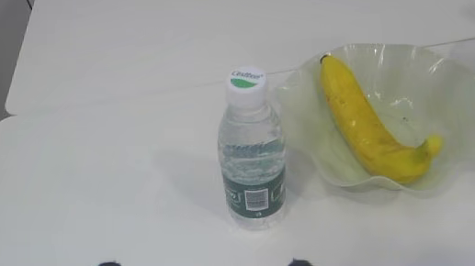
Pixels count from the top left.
1. Coming at the bottle near (252, 149) from the same side as the banana: is that the left or right in the camera image?
A. left B. right
B. right
2. With a single light equally far from each, which of the white cap near (245, 82) or the bottle near (252, 149) would shade a bigger patch of the surface behind it?
A. the white cap B. the bottle
B. the bottle
3. After rotating the image 180 degrees, would the banana be shown lower than the white cap near (245, 82)?
A. no B. yes
A. no
4. To make the bottle near (252, 149) bump the banana by a sideways shove, should the shove go leftward or rightward, as the camera sees it?
A. rightward B. leftward
A. rightward
5. With a single light equally far from each, which of the bottle near (252, 149) or the white cap near (245, 82) would shade a bigger patch of the surface behind it?
A. the white cap B. the bottle
B. the bottle
